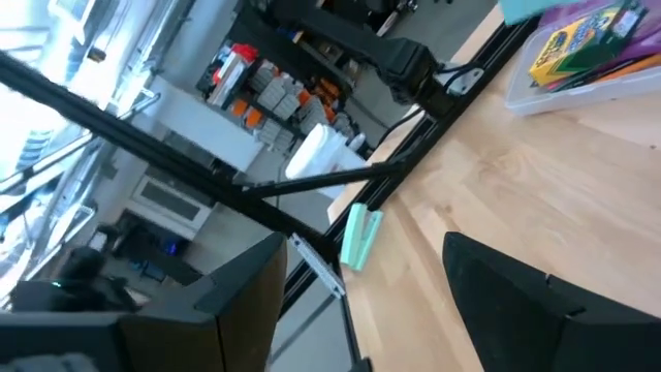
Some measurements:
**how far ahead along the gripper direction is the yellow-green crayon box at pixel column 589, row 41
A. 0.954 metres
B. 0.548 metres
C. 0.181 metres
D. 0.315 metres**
D

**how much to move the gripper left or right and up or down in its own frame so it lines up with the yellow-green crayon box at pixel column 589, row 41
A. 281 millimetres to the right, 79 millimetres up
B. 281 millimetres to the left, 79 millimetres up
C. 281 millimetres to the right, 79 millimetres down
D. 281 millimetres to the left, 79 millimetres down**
A

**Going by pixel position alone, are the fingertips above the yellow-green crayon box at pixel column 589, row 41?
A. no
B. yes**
A

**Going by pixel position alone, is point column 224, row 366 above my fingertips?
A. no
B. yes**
A

